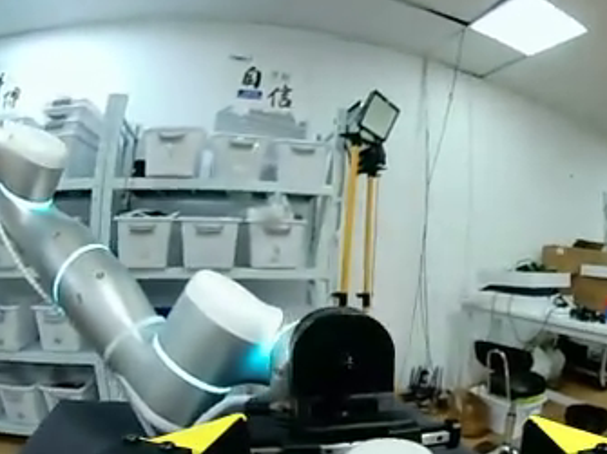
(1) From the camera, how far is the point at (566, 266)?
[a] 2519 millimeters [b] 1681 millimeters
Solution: [a] 2519 millimeters
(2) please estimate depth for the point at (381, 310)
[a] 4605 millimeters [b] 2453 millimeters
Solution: [b] 2453 millimeters
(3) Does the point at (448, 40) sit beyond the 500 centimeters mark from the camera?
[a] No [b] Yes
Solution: [a] No
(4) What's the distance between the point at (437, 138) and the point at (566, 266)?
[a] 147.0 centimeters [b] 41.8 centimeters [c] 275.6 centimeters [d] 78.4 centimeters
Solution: [a] 147.0 centimeters
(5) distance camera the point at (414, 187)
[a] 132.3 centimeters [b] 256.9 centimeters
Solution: [b] 256.9 centimeters
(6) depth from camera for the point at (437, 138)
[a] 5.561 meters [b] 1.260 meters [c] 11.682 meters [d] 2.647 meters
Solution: [d] 2.647 meters
